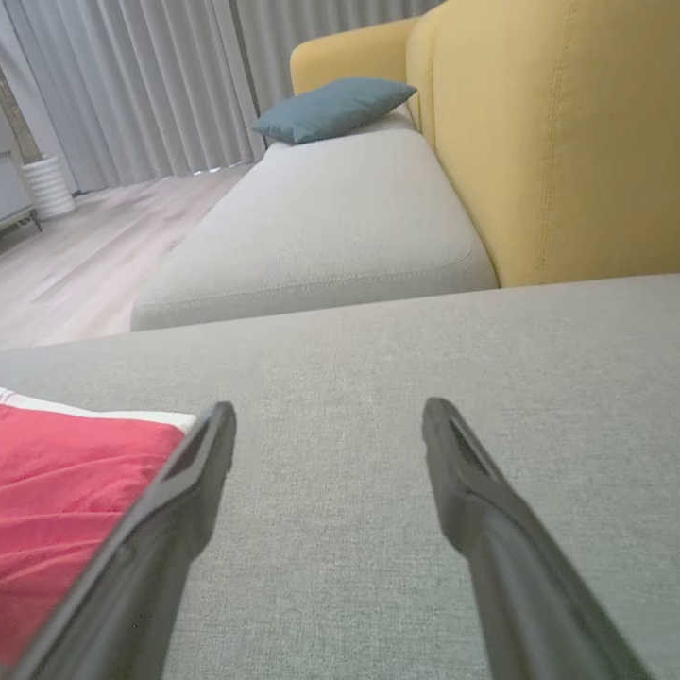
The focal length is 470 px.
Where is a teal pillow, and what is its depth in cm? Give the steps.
Pixel: (314, 116)
Edges: (265, 135), (402, 83)
Span in the image = sqrt((402 - 265)**2 + (135 - 83)**2) = 147 px
Actual span ~ 52.3 cm
Distance from the camera = focal length * actual span / span in the image = 470 * 52.3 / 147 = 167.2 cm
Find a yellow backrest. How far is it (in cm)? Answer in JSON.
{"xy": [625, 116], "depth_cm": 44.8}
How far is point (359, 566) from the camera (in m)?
0.234
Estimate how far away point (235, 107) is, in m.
3.451
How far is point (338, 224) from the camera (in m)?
0.738
